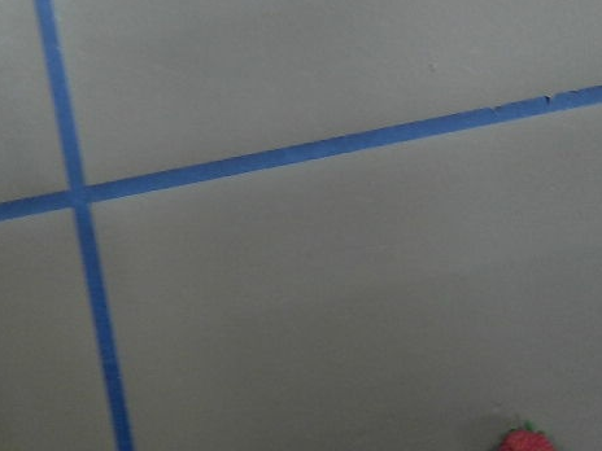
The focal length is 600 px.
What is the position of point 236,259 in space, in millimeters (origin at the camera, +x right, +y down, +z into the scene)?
(-36, 19, 338)

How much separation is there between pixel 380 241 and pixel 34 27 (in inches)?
8.97

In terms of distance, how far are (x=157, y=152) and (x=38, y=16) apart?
102 mm

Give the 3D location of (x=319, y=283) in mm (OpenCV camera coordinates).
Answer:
(11, 32, 336)

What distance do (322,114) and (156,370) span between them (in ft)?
0.558

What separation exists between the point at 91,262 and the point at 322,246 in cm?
12.9

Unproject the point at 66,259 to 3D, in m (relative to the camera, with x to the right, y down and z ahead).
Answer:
(-0.131, 0.019, 0.343)

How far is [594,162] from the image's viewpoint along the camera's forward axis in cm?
32.8

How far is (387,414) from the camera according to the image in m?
0.333

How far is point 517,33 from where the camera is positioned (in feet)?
1.084

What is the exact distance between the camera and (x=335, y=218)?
33.5cm

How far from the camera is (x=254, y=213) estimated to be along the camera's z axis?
337 mm

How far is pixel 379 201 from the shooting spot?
1.096ft

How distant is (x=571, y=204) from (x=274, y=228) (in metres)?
0.165

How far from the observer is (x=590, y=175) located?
328 millimetres

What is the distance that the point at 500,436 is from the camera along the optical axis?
13.01 inches

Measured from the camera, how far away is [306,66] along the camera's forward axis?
1.103 feet

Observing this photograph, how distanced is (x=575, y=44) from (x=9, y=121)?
1.043 feet
